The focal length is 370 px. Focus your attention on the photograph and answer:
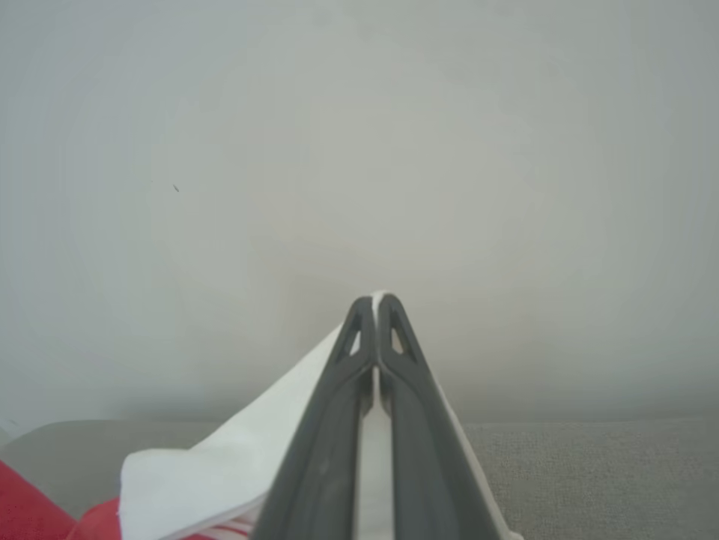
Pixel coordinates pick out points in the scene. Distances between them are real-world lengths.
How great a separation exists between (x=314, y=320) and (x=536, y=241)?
0.27 m

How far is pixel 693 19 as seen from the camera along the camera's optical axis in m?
0.23

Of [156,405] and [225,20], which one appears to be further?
[156,405]

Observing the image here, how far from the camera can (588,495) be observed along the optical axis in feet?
0.75

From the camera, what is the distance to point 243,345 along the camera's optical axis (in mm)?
502

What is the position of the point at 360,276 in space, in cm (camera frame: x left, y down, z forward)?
(-0.2, 0.7, 39.8)

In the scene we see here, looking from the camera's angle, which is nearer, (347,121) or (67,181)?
(347,121)

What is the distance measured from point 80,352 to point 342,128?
604 mm

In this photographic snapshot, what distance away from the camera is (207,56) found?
0.35m

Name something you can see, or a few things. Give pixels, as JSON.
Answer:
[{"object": "garment", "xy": [211, 472]}]

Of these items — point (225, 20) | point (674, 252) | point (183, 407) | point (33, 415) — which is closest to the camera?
point (674, 252)

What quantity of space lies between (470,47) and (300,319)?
327mm

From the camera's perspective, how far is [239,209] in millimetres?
412

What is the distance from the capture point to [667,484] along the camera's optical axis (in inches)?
8.60

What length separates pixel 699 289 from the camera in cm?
29.3

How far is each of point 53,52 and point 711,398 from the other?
2.558 feet

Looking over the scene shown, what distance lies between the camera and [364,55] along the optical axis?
31.0 cm

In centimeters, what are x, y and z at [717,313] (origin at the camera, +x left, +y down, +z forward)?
(-33.0, 3.9, 29.5)
